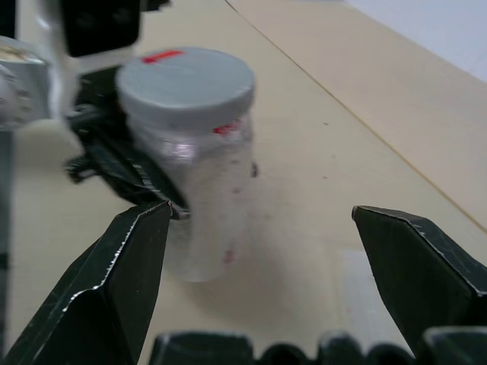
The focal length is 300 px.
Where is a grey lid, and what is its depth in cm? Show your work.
Pixel: (195, 89)
Opposite edges: (116, 81), (252, 96)
Size in pixels = √((252 − 116)² + (96 − 81)²) = 137 px
Real size ≈ 5.1 cm
Distance = focal length × real size ÷ size in pixels = 300 × 5.1 ÷ 137 = 11.2 cm
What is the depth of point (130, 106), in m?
0.109
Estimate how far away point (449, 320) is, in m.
0.062
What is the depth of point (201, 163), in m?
0.119
